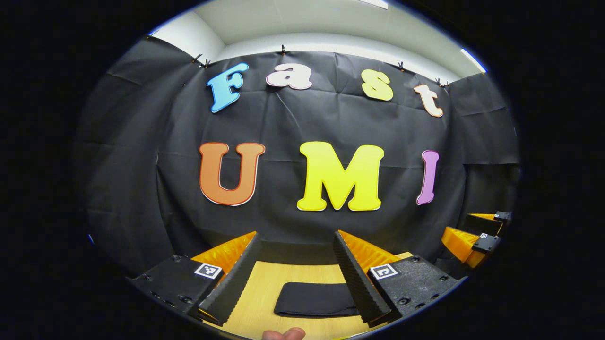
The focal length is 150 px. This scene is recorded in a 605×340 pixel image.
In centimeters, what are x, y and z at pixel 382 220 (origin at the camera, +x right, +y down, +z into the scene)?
(31.5, 20.8, 50.4)

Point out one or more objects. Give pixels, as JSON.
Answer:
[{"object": "wooden table", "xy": [264, 288]}, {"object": "dark jeans", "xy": [315, 299]}]

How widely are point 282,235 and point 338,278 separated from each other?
33.7 cm

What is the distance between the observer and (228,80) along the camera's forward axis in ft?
1.863

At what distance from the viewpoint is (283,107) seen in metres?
0.545

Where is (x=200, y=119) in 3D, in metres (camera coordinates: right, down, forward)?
(-0.476, -0.287, 0.555)

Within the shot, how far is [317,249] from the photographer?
1.660 ft

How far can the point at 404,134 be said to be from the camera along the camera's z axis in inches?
20.72

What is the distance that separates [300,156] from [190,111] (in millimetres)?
626

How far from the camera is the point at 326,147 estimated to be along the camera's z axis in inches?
20.60

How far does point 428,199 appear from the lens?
1.645 feet

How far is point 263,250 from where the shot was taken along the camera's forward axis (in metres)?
0.512

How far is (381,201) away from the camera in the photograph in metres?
0.507

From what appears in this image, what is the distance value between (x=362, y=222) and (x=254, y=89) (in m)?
0.767

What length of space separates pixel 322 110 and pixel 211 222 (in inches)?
26.86
